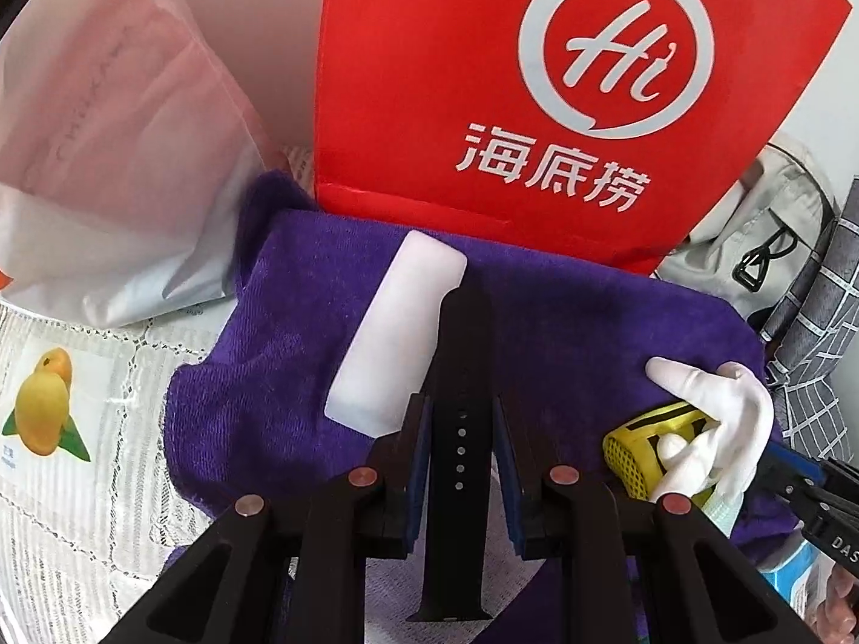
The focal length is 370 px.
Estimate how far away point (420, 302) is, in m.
0.141
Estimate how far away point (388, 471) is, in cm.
8.0
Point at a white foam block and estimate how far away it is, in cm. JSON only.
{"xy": [401, 339], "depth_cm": 13.2}
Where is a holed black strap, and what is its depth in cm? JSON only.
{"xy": [458, 436], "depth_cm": 11.5}
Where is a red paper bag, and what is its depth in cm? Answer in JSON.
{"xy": [528, 72], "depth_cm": 11.9}
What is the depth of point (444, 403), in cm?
12.0
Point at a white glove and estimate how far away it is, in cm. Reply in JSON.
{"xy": [721, 423], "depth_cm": 15.1}
